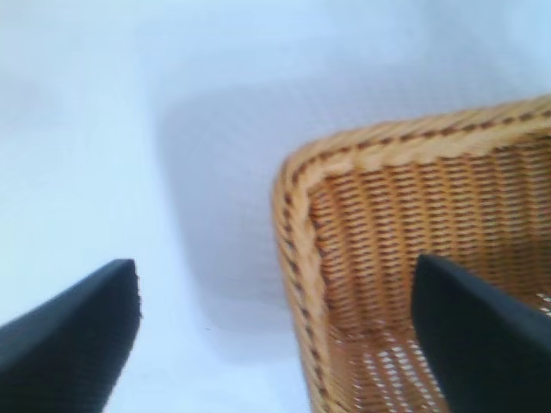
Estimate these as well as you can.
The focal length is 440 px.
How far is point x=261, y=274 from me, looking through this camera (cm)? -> 32.7
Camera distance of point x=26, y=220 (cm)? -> 28.9
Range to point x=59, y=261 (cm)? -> 29.8
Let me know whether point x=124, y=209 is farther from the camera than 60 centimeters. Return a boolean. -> false
